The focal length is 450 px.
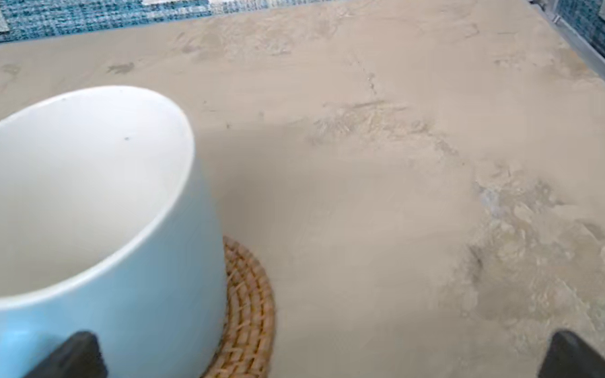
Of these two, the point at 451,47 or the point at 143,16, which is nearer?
the point at 451,47

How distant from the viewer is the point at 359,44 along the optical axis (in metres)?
0.374

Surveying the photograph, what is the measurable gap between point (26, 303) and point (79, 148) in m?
0.077

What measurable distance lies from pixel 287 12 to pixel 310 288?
0.905ft

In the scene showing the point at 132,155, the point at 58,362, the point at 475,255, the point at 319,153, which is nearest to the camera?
the point at 58,362

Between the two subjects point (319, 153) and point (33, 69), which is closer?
point (319, 153)

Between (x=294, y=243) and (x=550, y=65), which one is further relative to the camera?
(x=550, y=65)

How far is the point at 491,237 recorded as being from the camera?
0.806ft

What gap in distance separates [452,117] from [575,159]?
7.8cm

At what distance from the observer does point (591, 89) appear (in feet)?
1.017

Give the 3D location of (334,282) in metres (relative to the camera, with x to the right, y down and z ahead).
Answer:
(0.017, 0.042, 0.240)

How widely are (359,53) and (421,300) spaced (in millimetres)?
207

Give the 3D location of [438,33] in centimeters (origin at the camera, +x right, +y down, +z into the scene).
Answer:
(11.8, -12.6, 37.2)

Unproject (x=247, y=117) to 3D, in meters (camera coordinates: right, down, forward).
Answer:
(-0.039, -0.051, 0.328)

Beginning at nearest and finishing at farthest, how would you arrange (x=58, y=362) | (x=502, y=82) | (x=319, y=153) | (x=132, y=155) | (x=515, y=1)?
(x=58, y=362)
(x=132, y=155)
(x=319, y=153)
(x=502, y=82)
(x=515, y=1)

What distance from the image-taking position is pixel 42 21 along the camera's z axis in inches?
18.43

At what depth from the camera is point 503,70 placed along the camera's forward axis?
0.333 m

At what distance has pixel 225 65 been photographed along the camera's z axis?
373 millimetres

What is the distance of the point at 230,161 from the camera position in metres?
0.302

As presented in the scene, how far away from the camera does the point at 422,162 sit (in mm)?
283

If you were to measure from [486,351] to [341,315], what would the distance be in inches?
2.58

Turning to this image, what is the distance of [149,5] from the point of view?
0.464 m
